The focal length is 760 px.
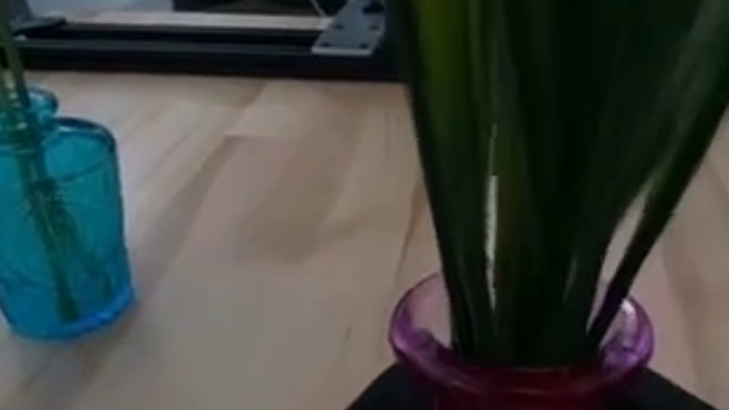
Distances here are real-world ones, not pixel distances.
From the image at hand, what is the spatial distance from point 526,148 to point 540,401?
2.9 centimetres

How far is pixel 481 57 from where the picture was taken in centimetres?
7.5

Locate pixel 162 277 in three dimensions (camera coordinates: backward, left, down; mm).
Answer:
(-386, 98, 36)

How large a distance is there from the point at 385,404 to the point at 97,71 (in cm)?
63.0

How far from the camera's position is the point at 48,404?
1.013 ft

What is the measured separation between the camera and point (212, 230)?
1.390 ft

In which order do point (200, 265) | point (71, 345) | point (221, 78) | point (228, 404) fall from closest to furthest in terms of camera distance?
point (228, 404) < point (71, 345) < point (200, 265) < point (221, 78)

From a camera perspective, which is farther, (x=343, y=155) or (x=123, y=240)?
(x=343, y=155)

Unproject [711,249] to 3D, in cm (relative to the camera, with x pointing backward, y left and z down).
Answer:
(-37.9, -18.2, 2.3)

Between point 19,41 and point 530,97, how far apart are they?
0.689 meters

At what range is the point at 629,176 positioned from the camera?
75 mm

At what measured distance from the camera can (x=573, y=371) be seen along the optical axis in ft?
0.279

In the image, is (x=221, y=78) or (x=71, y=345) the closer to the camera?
(x=71, y=345)

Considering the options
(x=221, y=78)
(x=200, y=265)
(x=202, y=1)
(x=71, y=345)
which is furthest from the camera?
(x=202, y=1)

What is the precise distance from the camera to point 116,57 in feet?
2.156

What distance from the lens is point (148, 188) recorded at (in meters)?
0.470

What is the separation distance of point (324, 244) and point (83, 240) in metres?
0.119

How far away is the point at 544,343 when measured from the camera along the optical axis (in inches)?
3.35

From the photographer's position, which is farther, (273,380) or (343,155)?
(343,155)

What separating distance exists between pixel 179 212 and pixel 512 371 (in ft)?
1.242

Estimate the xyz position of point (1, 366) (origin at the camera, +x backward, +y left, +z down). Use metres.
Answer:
(-0.332, 0.150, 0.068)

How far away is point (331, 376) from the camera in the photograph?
313 mm

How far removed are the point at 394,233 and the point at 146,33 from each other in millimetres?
388
